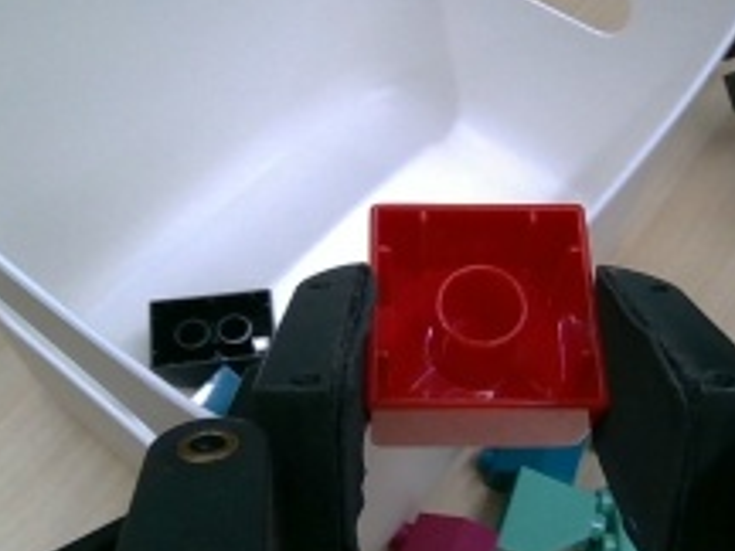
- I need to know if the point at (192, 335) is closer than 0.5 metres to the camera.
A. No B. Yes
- B. Yes
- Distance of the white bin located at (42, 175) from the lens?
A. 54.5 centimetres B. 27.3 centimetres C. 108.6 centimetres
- B. 27.3 centimetres
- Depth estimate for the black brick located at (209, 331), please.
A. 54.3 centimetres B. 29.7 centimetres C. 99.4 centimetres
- B. 29.7 centimetres
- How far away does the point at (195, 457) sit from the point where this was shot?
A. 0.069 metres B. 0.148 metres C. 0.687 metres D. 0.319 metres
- A. 0.069 metres
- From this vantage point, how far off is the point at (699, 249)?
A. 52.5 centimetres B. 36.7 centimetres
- B. 36.7 centimetres
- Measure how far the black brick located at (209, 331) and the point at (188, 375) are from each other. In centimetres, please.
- 1.9 centimetres.
